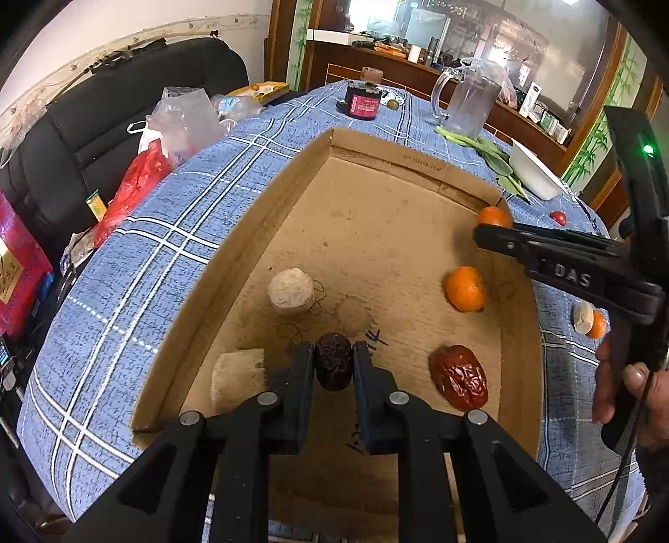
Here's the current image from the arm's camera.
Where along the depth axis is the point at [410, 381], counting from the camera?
13.8 cm.

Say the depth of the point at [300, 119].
29.1 cm.

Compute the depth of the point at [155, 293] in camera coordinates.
13.9 cm.

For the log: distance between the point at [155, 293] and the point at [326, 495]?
15.7 cm.

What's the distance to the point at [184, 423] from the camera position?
6.0 cm.

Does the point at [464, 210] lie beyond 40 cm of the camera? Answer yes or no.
No.

